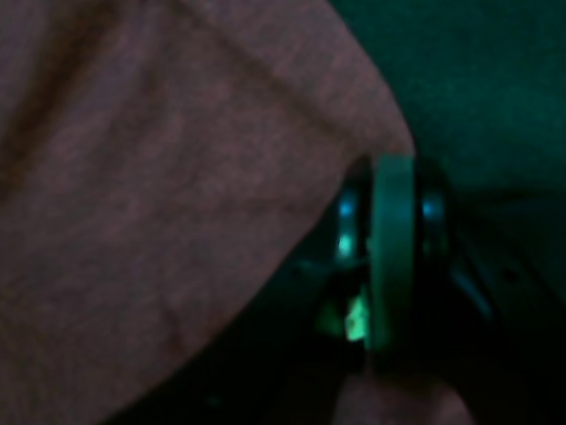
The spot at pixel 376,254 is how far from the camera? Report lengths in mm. Approx. 87 mm.
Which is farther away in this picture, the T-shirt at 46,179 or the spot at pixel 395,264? The T-shirt at 46,179.
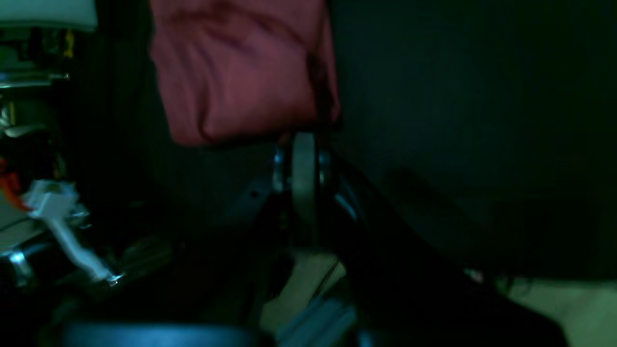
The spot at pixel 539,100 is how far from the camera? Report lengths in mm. Approx. 134 mm.
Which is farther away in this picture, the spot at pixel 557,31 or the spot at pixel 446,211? The spot at pixel 446,211.
